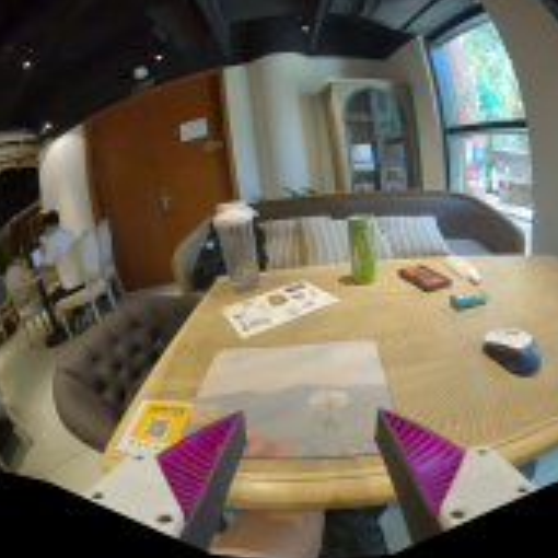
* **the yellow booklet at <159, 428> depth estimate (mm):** 320
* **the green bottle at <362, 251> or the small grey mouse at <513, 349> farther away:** green bottle
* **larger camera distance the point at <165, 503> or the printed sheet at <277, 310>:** printed sheet at <277, 310>
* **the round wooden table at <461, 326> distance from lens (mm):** 417
